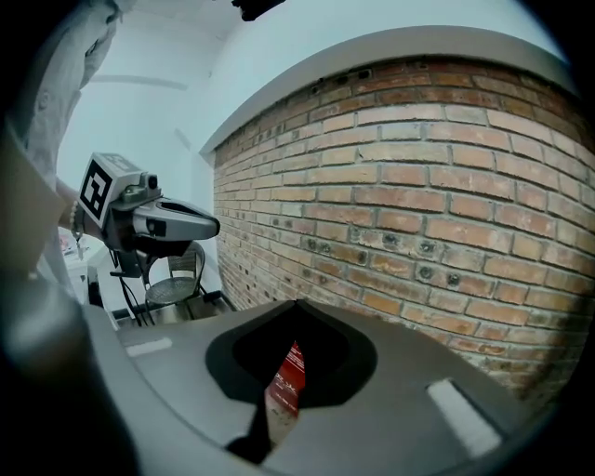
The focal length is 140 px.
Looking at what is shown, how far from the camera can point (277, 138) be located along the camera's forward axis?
0.548 meters

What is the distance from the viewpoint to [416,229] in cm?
28.4

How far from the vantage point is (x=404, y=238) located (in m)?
0.305

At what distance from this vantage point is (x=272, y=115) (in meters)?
0.549

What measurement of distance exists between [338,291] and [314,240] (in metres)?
0.196

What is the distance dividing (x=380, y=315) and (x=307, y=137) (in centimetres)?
64.8

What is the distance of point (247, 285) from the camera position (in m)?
0.885

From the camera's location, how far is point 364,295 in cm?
38.7

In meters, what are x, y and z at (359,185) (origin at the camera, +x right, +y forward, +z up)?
(0.174, 0.367, 0.134)

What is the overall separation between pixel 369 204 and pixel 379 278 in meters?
0.209

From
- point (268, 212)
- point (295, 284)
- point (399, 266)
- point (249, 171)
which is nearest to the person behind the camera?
point (399, 266)

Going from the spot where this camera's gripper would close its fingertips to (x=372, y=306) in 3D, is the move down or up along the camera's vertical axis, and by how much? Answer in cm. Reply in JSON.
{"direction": "down", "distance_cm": 17.3}

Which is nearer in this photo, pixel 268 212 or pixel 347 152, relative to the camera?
pixel 347 152

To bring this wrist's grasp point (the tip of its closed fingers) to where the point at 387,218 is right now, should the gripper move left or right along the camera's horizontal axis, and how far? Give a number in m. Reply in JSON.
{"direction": "right", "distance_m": 0.241}

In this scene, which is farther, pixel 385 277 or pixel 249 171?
pixel 249 171

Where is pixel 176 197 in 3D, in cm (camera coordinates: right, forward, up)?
(-103.0, 95.1, 30.0)

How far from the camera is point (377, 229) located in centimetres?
34.8

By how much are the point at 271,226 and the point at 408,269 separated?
21.17 inches

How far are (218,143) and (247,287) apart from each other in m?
1.070

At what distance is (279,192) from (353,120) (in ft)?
1.254

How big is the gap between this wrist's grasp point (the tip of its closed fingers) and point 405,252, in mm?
347

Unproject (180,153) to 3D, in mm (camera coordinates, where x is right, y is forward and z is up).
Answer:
(-999, 896, 677)

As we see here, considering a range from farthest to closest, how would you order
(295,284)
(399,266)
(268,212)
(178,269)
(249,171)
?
1. (178,269)
2. (249,171)
3. (268,212)
4. (295,284)
5. (399,266)

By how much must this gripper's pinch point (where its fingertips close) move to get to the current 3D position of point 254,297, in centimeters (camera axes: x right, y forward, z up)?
(-27.9, 74.5, -37.6)

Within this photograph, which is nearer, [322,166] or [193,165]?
[322,166]

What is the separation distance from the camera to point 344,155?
1.243ft

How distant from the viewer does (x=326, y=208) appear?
0.444 meters
